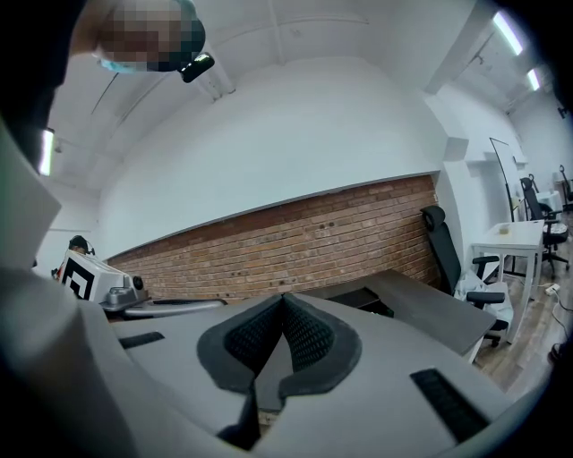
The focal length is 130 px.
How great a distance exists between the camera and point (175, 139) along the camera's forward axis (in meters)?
1.101

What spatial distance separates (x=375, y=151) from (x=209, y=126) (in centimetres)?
146.5

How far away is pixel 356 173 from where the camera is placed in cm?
82.0

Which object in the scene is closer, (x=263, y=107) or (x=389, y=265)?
(x=389, y=265)

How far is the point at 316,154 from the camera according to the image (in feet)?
2.851

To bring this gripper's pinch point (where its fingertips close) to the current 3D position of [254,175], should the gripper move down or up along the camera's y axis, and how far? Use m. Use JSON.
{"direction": "up", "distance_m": 0.408}

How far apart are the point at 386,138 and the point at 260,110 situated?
105.4 cm

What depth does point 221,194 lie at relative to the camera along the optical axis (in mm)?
956

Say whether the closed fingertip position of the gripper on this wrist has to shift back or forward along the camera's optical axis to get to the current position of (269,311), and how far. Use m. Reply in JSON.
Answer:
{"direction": "back", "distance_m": 0.020}

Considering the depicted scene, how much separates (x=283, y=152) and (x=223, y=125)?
676mm

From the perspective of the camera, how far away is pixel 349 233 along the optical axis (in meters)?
0.935

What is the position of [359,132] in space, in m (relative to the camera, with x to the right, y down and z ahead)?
(0.559, -0.697, 0.828)

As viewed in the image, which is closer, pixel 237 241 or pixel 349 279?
pixel 349 279

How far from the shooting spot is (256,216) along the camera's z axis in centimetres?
104.6

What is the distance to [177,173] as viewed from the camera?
1050 millimetres

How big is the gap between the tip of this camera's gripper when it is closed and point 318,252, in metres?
0.901

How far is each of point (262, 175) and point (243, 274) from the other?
2.537 feet

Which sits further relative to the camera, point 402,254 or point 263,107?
point 263,107

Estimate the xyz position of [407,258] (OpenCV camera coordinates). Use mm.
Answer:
(973, 260, 844)

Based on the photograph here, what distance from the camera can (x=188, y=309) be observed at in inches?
4.13

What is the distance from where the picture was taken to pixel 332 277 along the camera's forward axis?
93.0 cm

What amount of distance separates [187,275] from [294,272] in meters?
1.044

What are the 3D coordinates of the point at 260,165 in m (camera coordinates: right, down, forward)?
(-0.181, -0.436, 0.924)

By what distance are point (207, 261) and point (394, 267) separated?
155.7 cm

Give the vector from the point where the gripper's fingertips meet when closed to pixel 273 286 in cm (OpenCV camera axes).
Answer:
(-8.3, 42.1, 88.4)
